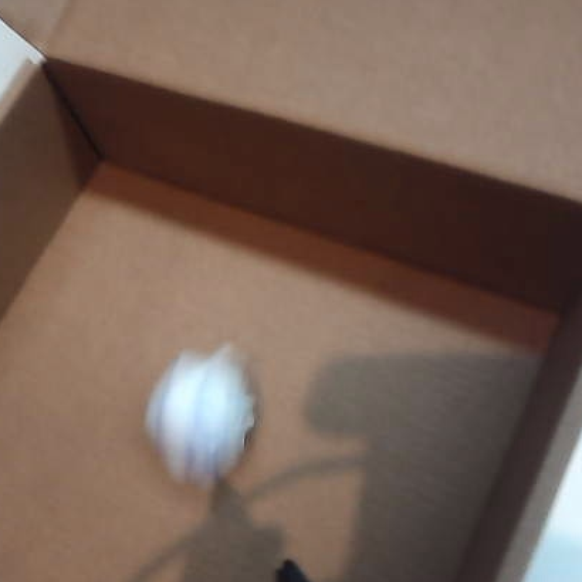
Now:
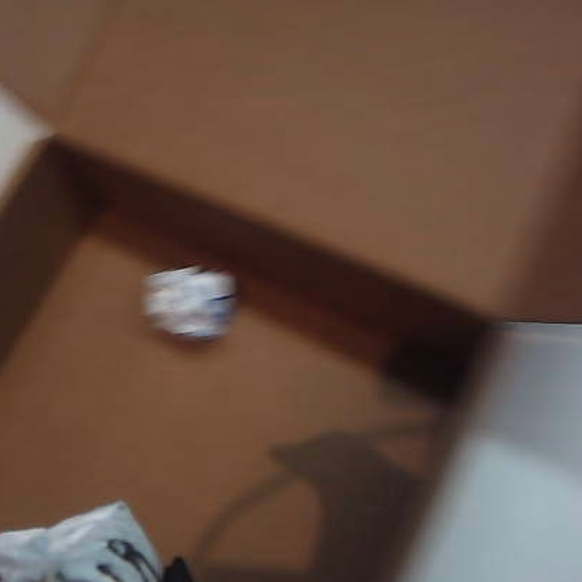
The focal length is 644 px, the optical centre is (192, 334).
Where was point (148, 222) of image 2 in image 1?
[160, 173]
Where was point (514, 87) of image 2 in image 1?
out of view
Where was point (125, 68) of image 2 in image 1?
out of view
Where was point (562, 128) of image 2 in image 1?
out of view
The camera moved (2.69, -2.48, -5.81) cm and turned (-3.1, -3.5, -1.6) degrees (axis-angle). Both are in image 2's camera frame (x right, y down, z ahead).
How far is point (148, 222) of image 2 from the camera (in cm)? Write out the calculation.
In image 1: (160, 173)
Lens distortion: small
Without the rotation = (160, 173) rotated by (3.1, 3.5, 1.6) degrees = (204, 135)
Parallax in y = 135 - 222 = -87 px
Pixels from centre = 135 - 334 = -199 px
Depth = (focal length * move down - pixels from centre * move ahead) / parallax = (644 * (-2.48) - (-199) * (-5.81)) / (-87) = (-1597.12 - 1156.19) / (-87) = -2753.31 / (-87) = 31.6 cm
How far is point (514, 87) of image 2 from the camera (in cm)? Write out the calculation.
In image 1: out of view, so can't triangulate
Estimated depth ≈ 22.0 cm
